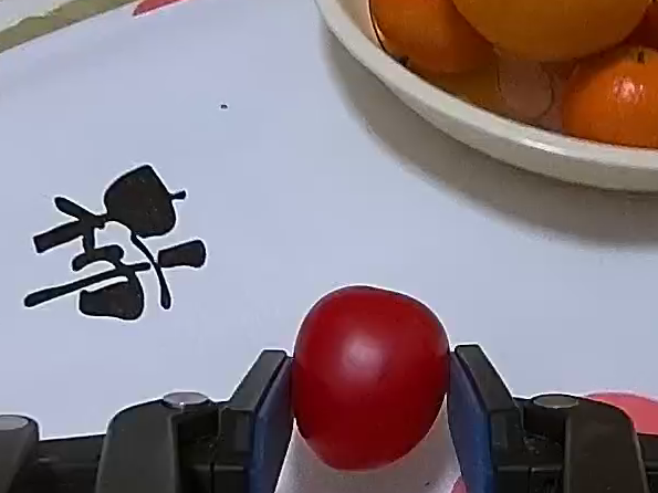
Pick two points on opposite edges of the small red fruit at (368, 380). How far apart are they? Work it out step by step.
Physical size ≈ 3.3 cm
Edge pixels: (364, 469), (374, 288)
Apparent size = √((374 - 364)² + (469 - 288)²) = 181 px
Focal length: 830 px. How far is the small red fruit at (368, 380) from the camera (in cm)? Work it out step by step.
Distance = focal length × physical size / apparent size = 830 × 3.3 / 181 = 15.1 cm
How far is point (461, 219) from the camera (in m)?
0.22
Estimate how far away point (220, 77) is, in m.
0.26
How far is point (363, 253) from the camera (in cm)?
21.7
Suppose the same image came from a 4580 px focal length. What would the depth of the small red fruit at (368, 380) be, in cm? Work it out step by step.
Distance = focal length × physical size / apparent size = 4580 × 3.3 / 181 = 83.5 cm
